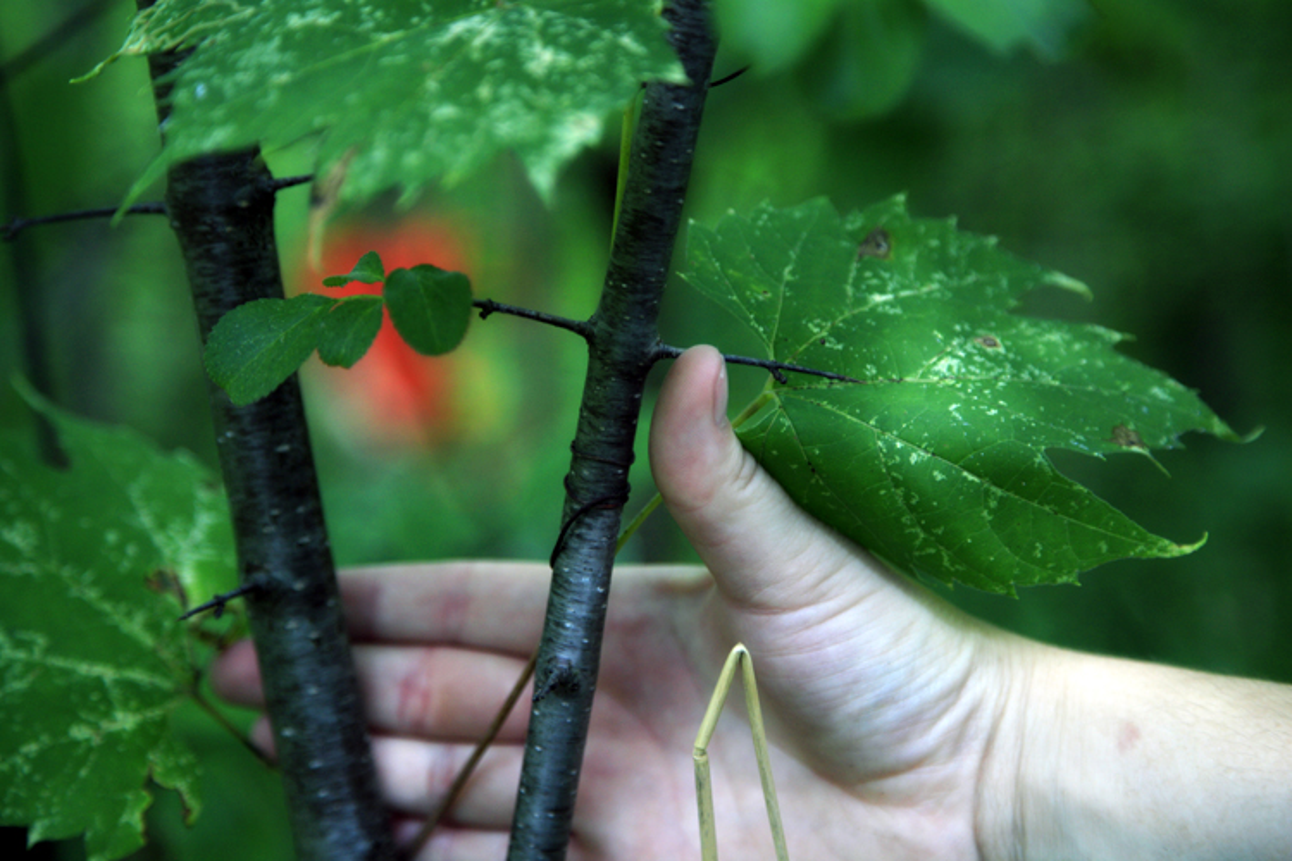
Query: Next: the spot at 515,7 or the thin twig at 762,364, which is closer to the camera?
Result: the spot at 515,7
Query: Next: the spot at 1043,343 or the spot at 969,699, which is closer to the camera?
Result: the spot at 1043,343
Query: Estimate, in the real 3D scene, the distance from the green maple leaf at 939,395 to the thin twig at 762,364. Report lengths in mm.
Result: 46 millimeters
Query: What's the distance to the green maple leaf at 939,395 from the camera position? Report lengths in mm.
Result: 247 millimeters
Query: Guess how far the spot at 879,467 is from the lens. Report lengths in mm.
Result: 244 millimeters
